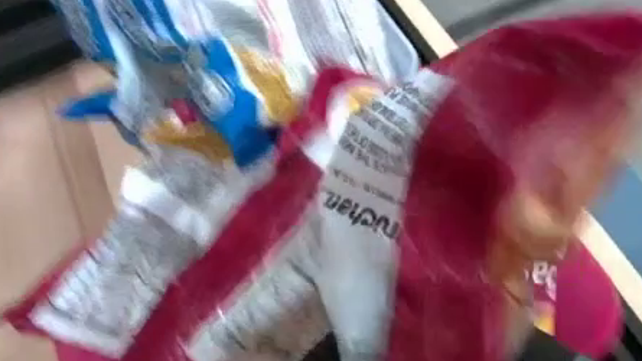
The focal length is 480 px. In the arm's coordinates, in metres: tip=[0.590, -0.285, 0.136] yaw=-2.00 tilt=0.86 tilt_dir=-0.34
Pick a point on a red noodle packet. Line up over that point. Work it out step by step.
Red noodle packet: at (437, 257)
Going straight down, the gripper lands at: (438, 323)
Error right in the image: about 0.000 m
Error up in the image: about -0.002 m
Image right, in the arm's axes = (cos(yaw), sin(yaw)) = (cos(-2.00), sin(-2.00)) = (-0.416, -0.909)
Image up, in the arm's axes = (-sin(yaw), cos(yaw)) = (0.909, -0.416)
Move = error right * image right + error up * image up = 0.000 * (-0.416, -0.909) + (-0.002) * (0.909, -0.416) = (-0.002, 0.001) m
Goal = tip + move = (0.590, -0.285) + (-0.002, 0.001) = (0.588, -0.284) m
Distance to move = sqrt((-0.002)^2 + 0.001^2) = 0.002 m
Lined up already (within 0.02 m)? 0.002 < 0.02, so yes
